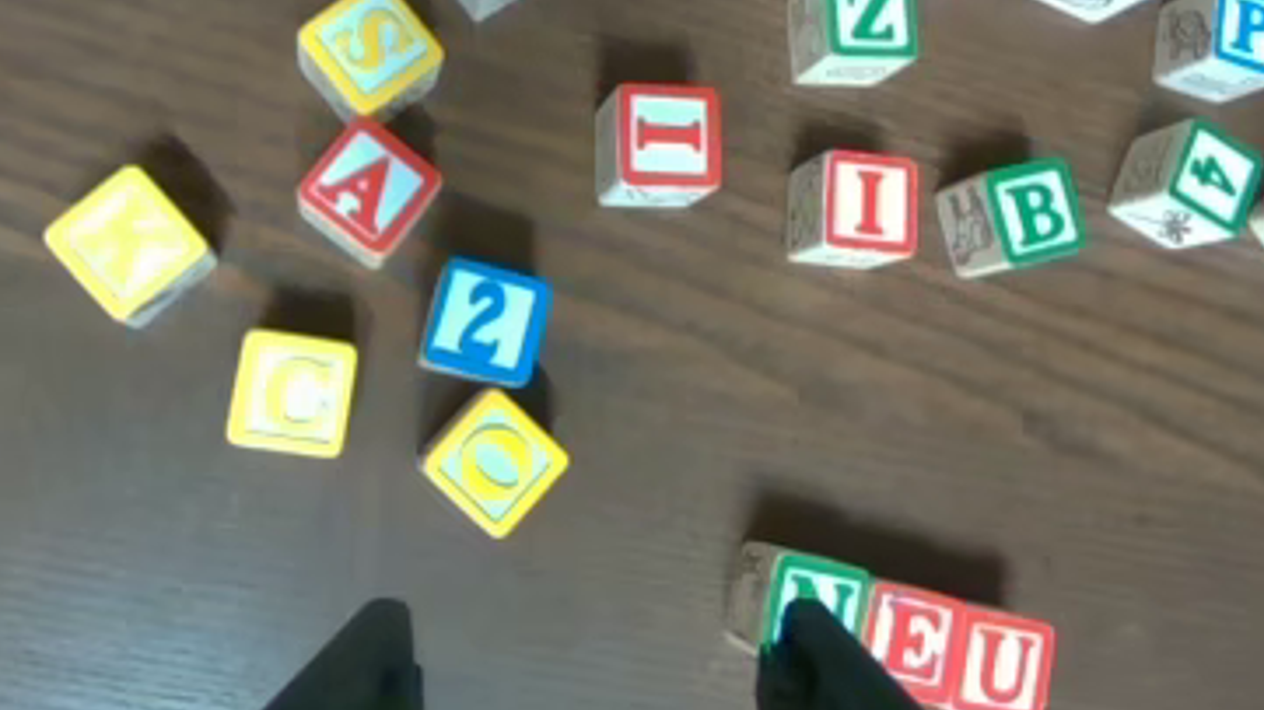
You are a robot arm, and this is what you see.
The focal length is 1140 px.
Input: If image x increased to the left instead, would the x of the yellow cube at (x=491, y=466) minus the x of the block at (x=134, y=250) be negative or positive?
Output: negative
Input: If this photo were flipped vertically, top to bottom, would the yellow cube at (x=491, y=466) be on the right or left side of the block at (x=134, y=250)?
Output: right
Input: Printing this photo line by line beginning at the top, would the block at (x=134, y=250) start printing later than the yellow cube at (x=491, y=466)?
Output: no
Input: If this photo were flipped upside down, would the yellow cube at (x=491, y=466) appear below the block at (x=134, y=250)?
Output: no
